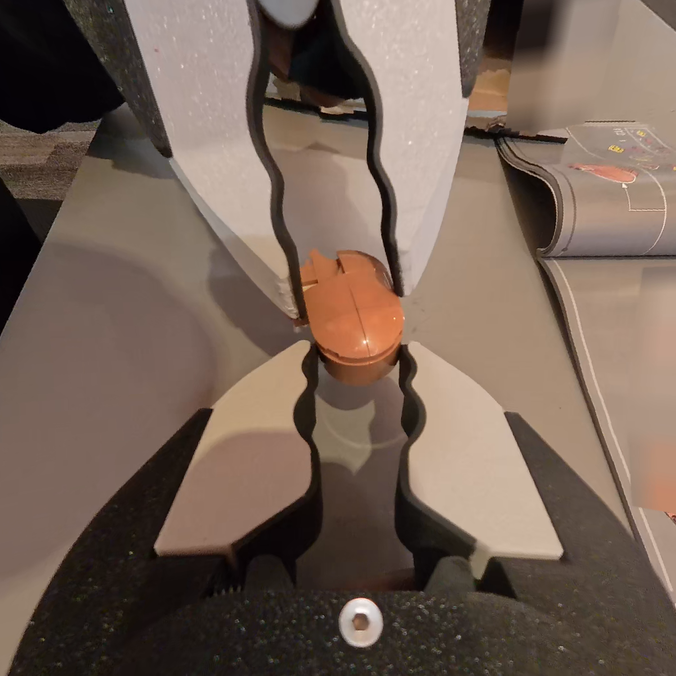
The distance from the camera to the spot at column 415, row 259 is 12 cm.
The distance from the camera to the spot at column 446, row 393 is 10 cm.
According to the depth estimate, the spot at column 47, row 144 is 175 cm from the camera.
